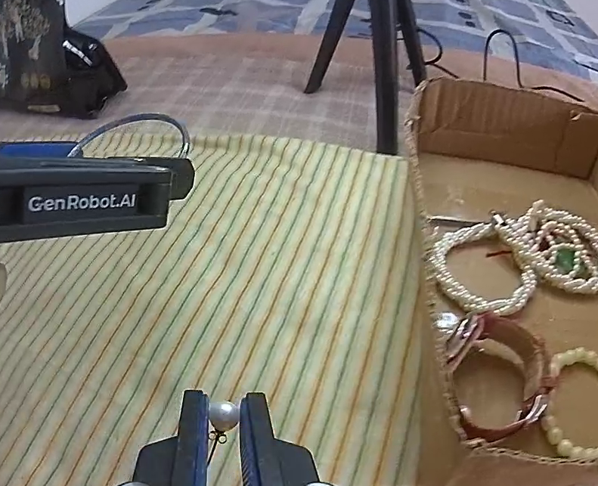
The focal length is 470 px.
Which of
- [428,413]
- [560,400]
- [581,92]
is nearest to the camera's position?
[428,413]

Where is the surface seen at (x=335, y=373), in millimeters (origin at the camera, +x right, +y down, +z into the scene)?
(18, 62, 216)

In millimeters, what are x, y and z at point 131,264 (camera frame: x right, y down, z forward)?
(-100, 13, 266)

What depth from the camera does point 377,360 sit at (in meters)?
0.220

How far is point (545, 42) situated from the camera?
2.077ft

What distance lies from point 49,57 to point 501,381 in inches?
17.40

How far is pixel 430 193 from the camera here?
0.989 feet

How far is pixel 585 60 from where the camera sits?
59.9 centimetres

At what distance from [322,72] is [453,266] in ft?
0.805

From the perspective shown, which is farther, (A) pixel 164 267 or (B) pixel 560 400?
(A) pixel 164 267

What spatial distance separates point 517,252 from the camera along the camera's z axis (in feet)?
0.846

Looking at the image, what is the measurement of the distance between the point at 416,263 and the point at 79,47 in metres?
0.352

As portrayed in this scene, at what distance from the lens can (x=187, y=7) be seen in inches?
28.11

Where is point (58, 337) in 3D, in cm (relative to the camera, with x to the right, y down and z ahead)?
(-13.1, 5.1, 22.8)

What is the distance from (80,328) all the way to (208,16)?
57.7cm

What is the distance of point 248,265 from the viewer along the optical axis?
10.54 inches

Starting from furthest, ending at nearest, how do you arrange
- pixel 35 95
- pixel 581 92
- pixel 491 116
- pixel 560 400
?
pixel 581 92
pixel 35 95
pixel 491 116
pixel 560 400

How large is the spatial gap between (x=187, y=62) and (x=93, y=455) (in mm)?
434

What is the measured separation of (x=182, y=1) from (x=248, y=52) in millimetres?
384

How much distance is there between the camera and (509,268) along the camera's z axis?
25.9cm

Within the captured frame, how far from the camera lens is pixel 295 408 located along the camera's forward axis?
0.202 m

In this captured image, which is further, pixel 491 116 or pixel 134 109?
pixel 134 109
